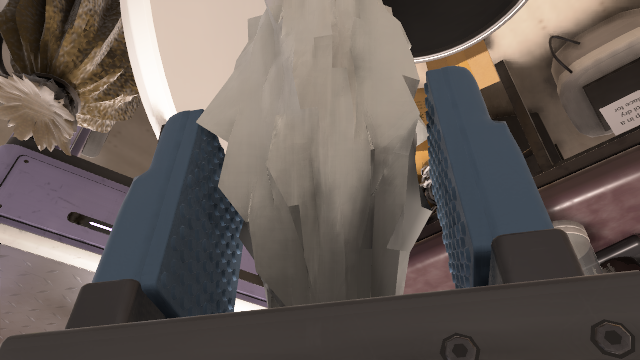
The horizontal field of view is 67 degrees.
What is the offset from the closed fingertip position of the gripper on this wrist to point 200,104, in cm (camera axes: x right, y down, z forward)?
(-6.4, -3.0, 12.0)

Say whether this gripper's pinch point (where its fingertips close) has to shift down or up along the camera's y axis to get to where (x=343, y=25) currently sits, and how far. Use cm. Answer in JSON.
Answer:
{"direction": "up", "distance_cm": 2.7}

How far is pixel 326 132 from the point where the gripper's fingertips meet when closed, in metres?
0.025

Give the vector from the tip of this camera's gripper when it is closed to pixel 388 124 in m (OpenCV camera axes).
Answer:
(0.014, -0.003, -0.024)

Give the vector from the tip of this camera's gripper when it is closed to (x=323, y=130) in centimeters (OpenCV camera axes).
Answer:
(-0.1, -0.1, -2.6)

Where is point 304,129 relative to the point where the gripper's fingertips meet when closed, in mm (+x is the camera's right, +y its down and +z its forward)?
(-5, -2, -25)

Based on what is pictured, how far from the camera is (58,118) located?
0.473 metres

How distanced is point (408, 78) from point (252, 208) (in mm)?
46

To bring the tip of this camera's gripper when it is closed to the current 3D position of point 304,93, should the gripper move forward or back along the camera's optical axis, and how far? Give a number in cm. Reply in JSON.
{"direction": "back", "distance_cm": 2.7}

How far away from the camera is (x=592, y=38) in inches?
52.35

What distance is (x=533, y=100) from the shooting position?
1562 mm

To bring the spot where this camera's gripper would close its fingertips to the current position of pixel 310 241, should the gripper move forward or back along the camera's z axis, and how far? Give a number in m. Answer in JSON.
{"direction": "back", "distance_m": 0.023}

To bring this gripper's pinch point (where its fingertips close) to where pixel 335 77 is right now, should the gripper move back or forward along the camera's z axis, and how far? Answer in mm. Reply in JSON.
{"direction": "back", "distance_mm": 23}

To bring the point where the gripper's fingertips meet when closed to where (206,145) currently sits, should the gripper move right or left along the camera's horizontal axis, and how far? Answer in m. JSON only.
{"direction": "left", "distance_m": 0.030}

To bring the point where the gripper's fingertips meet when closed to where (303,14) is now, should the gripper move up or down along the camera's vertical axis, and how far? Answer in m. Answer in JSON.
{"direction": "up", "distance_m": 0.029}

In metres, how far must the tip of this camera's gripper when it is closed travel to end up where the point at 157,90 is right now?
0.122

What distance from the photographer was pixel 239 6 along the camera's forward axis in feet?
1.064

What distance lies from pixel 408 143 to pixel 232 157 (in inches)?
1.59

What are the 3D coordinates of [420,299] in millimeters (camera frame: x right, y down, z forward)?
(14, 16, 66)

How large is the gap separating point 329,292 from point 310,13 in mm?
64
